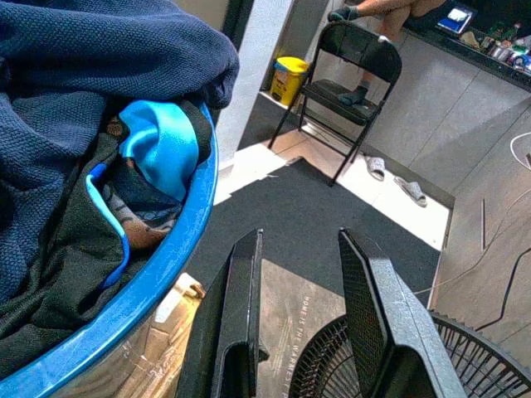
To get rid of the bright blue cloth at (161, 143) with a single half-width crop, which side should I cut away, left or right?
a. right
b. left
b.

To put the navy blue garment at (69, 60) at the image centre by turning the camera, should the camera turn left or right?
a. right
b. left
b.

